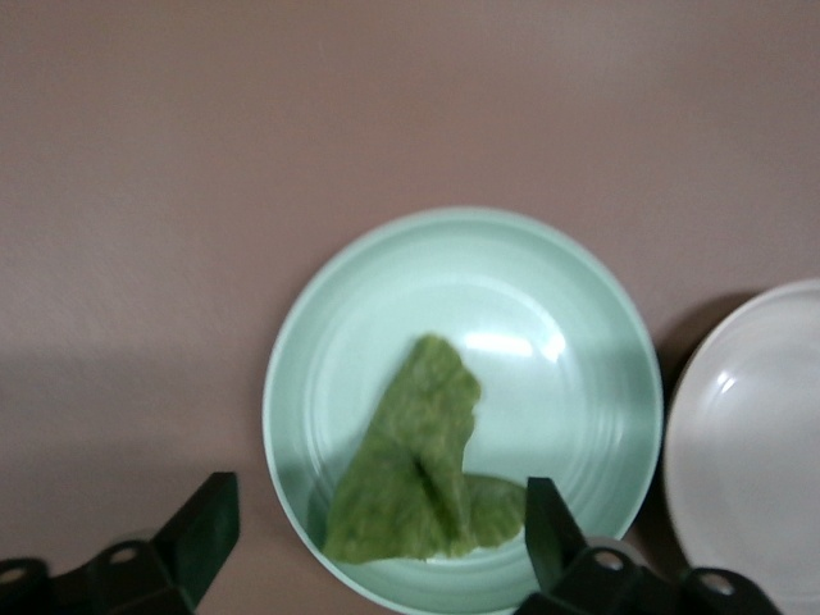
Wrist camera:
does the mint plate near (584, 301) fall within 9 centimeters of gripper tips
Format: JSON

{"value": false}

does the lettuce near (417, 481) fall within 10 centimeters of gripper tips
Format: JSON

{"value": true}

